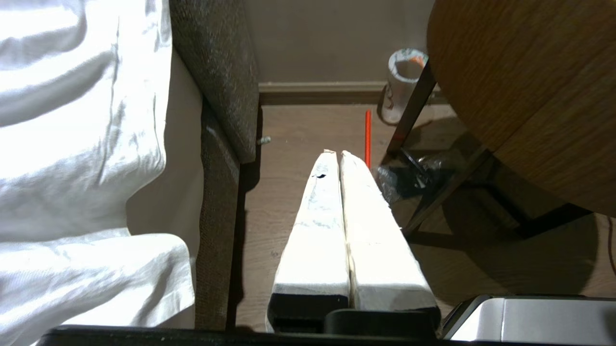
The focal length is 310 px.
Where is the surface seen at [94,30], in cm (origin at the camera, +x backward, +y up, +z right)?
(-21.9, 10.9, -15.6)

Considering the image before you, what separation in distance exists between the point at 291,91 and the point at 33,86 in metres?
0.717

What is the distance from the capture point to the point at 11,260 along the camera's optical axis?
0.487ft

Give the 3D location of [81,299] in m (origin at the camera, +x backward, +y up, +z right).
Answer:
(-0.169, -0.066, -0.127)

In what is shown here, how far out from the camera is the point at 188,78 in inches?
16.01

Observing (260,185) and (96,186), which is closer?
(96,186)

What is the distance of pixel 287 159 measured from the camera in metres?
0.824

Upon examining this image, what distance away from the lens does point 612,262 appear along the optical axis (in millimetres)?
696

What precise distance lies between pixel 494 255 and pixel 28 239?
80.4 cm

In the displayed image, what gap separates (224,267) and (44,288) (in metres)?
0.402

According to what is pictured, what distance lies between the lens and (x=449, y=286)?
69.2 cm

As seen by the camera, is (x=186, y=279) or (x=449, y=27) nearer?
(x=186, y=279)

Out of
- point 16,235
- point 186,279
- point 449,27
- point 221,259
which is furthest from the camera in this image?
point 221,259

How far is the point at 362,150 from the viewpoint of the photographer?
836 mm

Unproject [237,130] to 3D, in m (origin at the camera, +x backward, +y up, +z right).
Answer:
(-0.558, 0.091, -0.130)

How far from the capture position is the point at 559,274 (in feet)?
2.266

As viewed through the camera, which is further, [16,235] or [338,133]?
[338,133]

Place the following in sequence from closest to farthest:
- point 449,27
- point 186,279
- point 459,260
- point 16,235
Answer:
point 16,235 → point 186,279 → point 449,27 → point 459,260

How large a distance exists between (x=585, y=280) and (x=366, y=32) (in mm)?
740

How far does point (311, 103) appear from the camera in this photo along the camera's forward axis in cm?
88.9

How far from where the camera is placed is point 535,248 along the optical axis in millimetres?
710

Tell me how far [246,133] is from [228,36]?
0.615 feet

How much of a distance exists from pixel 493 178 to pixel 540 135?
22.76 inches
